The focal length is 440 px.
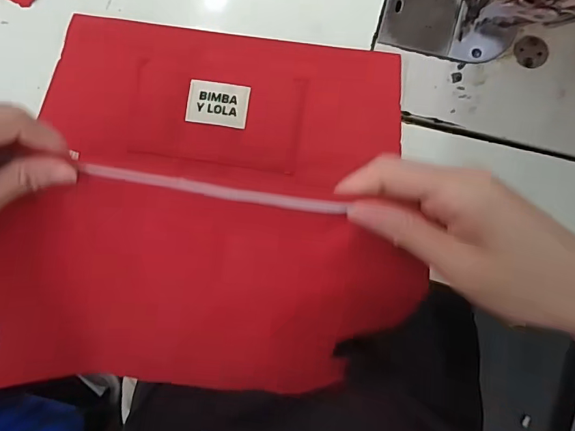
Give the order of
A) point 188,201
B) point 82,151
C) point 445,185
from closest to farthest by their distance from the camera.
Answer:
1. point 445,185
2. point 188,201
3. point 82,151

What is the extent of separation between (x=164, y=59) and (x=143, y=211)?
16.1 centimetres

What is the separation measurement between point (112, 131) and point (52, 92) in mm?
64

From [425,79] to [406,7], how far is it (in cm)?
5.9

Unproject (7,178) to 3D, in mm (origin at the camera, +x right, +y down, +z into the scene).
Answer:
(-141, -18, 201)

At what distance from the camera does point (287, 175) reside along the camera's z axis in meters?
0.341

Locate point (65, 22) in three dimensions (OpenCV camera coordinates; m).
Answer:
(-0.186, -0.162, 0.328)

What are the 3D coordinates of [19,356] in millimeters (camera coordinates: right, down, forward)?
(-169, 88, 262)

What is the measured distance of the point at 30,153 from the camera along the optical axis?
0.668ft

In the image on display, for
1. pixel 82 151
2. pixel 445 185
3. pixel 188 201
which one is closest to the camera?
pixel 445 185

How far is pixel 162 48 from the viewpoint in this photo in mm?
339

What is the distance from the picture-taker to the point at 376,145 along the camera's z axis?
1.104 feet

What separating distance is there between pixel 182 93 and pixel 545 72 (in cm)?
27.5

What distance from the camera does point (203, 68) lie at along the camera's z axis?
338mm

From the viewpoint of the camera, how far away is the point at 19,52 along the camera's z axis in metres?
0.329

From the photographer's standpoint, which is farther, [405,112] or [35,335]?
[405,112]

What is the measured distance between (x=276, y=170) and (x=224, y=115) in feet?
0.196

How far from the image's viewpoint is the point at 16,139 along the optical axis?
7.58 inches

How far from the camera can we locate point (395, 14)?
0.343 meters

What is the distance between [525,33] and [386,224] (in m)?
0.227

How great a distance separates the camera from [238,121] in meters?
0.335

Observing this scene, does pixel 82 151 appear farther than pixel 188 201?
Yes
